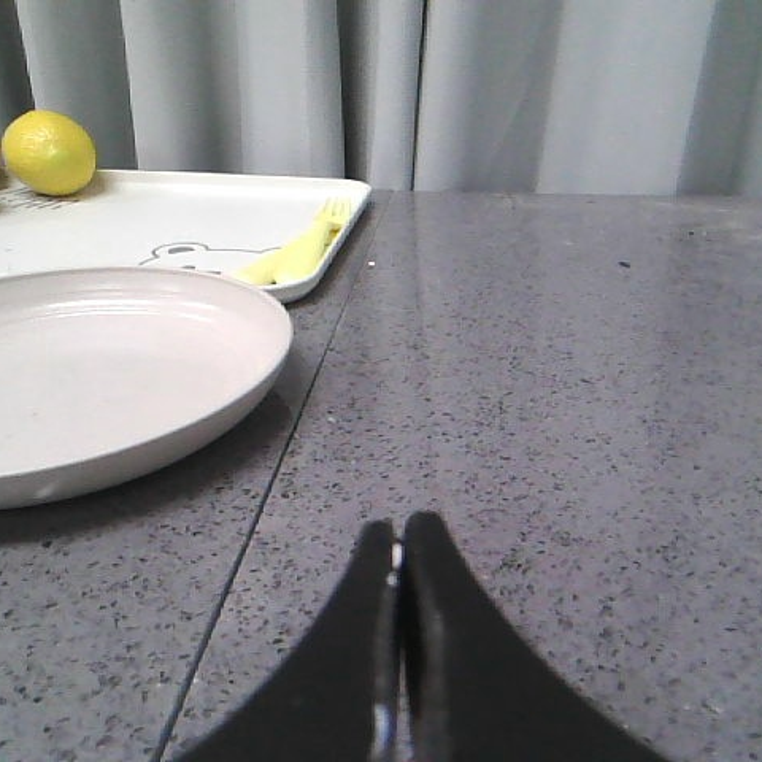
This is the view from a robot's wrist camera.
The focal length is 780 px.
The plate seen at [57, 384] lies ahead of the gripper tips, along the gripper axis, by 0.222 metres.
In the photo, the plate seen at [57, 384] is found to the left of the gripper.
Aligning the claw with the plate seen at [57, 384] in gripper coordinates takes 0.154 metres left and 0.060 metres down.
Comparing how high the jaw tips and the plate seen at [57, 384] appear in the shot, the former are lower.
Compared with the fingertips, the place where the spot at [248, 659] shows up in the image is lower.
